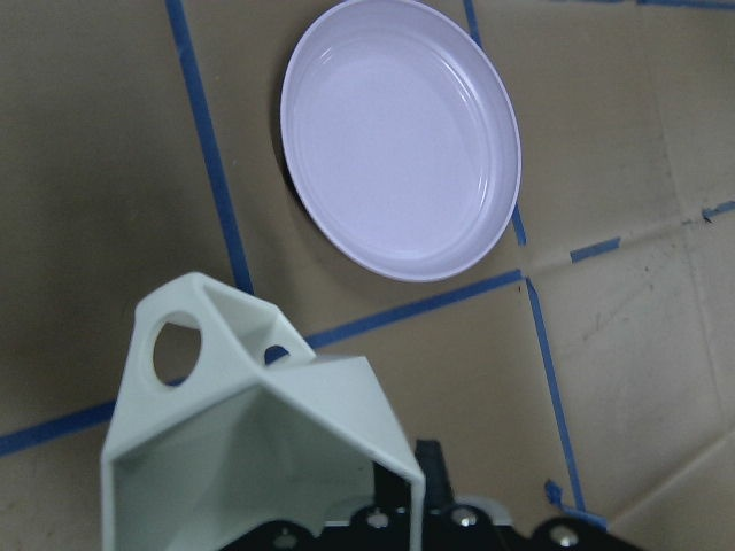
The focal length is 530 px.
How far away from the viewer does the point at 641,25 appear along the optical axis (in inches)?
21.91

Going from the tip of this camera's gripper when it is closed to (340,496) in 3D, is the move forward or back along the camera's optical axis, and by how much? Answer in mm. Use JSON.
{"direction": "forward", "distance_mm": 19}

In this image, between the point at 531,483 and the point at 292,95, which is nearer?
the point at 292,95

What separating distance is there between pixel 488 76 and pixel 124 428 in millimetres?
364

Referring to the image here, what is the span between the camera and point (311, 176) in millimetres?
349

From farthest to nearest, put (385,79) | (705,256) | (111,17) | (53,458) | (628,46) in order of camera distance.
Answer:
(705,256) → (628,46) → (385,79) → (111,17) → (53,458)

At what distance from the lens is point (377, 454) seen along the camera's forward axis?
5.61 inches

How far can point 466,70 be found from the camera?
415mm

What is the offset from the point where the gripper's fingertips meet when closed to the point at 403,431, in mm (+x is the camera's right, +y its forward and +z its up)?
(10, 216, -52)

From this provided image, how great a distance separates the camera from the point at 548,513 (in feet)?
1.45

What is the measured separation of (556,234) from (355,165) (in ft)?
0.68

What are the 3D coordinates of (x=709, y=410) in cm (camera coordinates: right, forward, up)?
(36.3, 57.0, -14.6)

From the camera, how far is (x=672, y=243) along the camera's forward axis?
0.56 m

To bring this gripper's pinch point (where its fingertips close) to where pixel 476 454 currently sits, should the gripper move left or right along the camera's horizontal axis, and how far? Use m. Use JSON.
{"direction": "right", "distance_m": 0.068}

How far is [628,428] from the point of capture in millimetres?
502

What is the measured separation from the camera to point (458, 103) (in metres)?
0.42

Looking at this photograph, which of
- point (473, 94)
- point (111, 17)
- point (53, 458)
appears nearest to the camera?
point (53, 458)

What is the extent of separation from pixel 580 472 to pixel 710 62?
19.66 inches

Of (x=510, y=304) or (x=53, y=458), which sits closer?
(x=53, y=458)

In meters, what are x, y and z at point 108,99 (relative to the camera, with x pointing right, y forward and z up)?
(-0.147, 0.296, 0.098)

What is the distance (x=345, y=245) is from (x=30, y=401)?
192mm

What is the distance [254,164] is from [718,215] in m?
0.54

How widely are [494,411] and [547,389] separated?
0.06 m

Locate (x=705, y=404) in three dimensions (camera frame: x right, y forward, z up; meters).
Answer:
(0.357, 0.567, -0.139)

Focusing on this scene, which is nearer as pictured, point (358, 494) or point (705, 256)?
point (358, 494)

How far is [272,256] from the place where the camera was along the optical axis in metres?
0.34

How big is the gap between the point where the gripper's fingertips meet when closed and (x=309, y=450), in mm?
38
